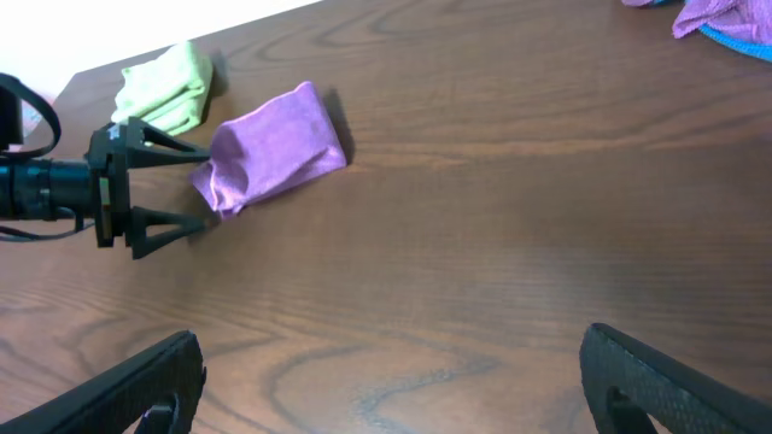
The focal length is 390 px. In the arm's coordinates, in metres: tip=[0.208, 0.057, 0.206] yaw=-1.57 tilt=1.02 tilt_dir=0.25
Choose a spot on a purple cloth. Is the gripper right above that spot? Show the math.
Purple cloth: at (274, 146)
Spot straight below the gripper: (501, 420)
Gap right in the image ≈ -0.196 m
Gap up in the image ≈ 0.266 m
Image right, in the arm's axes = (cos(yaw), sin(yaw)) = (cos(-1.57), sin(-1.57)) = (0.001, -1.000)
Image up, in the arm's axes = (-sin(yaw), cos(yaw)) = (1.000, 0.001)
Move = gap right · image right + gap up · image up = -0.196 · (0.001, -1.000) + 0.266 · (1.000, 0.001) = (0.266, 0.196) m
Goal = tip + move = (0.208, 0.057) + (0.266, 0.196) = (0.474, 0.253) m
Length of the move = √(0.266² + 0.196²) = 0.330 m
Lined up (within 0.02 m)? 0.330 ≥ 0.02, so no
